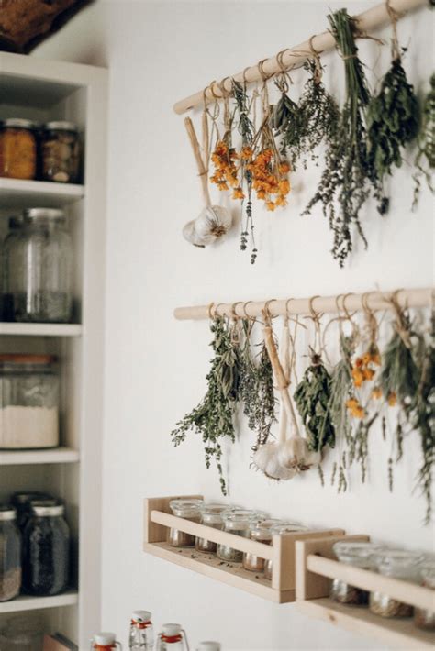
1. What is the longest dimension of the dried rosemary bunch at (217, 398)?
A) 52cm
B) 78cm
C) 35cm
C
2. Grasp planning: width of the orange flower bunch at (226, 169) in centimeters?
6cm
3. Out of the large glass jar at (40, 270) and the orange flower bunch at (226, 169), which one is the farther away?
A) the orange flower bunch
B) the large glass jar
B
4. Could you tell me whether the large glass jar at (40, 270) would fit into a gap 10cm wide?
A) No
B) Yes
A
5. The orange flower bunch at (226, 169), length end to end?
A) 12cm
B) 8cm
A
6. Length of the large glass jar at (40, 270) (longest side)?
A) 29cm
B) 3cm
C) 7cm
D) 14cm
A
